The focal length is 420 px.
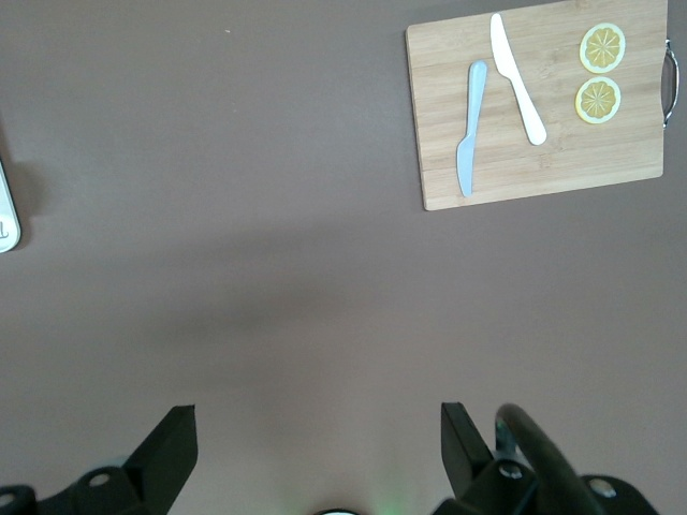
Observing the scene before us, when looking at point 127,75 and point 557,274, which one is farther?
point 557,274

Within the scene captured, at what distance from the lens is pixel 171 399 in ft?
2.130

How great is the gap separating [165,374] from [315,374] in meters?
0.231

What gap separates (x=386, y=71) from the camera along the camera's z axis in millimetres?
550

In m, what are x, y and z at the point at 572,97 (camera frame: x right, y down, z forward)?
(0.303, -0.217, 0.550)

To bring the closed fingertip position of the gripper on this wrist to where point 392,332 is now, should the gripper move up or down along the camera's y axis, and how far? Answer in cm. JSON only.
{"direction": "down", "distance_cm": 5.0}

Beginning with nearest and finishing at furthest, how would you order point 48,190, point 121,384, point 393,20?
point 393,20 < point 48,190 < point 121,384

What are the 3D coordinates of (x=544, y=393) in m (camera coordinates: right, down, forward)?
(0.315, 0.212, 0.653)

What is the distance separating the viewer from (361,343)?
63.2 centimetres

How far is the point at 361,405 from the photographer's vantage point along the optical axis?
25.75 inches

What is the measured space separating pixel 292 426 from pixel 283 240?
11.83 inches

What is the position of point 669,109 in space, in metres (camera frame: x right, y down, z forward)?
(0.443, -0.204, 0.563)

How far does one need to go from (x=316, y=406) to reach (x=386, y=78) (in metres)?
0.494

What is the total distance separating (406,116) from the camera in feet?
1.844

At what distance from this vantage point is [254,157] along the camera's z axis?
1.877ft

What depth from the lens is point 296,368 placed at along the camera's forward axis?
2.098ft

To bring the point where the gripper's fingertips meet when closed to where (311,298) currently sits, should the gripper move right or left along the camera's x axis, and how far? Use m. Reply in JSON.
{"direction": "left", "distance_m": 0.040}

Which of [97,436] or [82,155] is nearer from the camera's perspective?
[82,155]

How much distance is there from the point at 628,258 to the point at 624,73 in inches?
10.11

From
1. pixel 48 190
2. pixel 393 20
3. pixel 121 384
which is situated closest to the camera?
pixel 393 20

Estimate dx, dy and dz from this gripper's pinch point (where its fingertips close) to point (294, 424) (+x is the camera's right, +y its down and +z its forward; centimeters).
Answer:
(-7.1, 20.4, 49.6)

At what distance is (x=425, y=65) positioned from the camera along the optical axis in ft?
1.774

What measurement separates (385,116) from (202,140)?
252 mm

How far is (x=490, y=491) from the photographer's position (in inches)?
3.80

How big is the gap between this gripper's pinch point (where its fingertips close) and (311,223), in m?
0.444

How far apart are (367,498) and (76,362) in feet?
1.691

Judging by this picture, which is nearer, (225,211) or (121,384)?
(225,211)
